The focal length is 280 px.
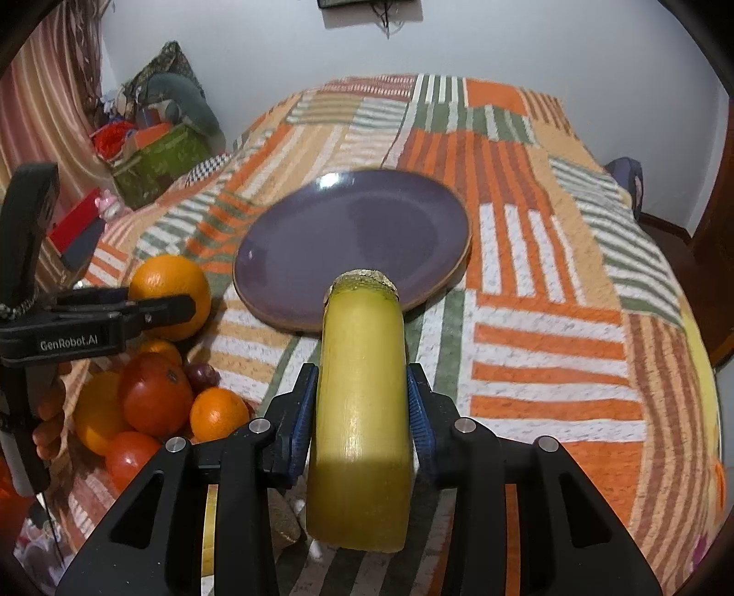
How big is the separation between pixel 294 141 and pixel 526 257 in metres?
0.364

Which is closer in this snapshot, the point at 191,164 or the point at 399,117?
the point at 399,117

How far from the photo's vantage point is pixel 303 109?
40.9 centimetres

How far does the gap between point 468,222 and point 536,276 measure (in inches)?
2.49

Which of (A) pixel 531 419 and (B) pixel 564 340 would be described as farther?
(B) pixel 564 340

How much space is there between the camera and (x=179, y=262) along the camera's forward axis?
0.172 m

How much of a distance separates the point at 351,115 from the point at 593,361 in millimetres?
457

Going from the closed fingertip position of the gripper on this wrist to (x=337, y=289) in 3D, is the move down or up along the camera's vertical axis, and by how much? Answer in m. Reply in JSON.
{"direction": "up", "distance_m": 0.043}

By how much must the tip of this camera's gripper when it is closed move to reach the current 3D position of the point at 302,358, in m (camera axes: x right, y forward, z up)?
(-0.034, 0.032, 0.005)

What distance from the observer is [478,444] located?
0.066 m

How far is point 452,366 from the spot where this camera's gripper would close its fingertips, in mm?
49

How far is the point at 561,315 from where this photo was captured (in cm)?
14.8

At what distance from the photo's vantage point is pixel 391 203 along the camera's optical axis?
9.49 inches

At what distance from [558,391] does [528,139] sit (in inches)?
15.27

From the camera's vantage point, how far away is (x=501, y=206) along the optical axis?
0.227m

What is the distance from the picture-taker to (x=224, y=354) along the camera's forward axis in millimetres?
175

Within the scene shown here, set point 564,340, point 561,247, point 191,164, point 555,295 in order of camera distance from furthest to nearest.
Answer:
point 191,164 → point 561,247 → point 555,295 → point 564,340

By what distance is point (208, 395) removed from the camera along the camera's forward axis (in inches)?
5.01

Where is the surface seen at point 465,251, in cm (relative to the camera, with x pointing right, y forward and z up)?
(7.0, 17.5, 3.5)

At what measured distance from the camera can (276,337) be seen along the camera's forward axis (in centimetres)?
17.7

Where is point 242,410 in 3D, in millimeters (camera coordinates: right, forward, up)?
(-59, 129, -54)

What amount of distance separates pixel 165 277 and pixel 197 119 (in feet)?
4.994

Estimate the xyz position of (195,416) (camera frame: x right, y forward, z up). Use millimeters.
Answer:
(-85, 121, -58)

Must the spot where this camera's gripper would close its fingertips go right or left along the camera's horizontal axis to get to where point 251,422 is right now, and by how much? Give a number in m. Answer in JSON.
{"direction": "left", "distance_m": 0.034}

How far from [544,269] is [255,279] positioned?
21.9 cm

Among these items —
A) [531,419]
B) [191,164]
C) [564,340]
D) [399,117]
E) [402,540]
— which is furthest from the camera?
[191,164]
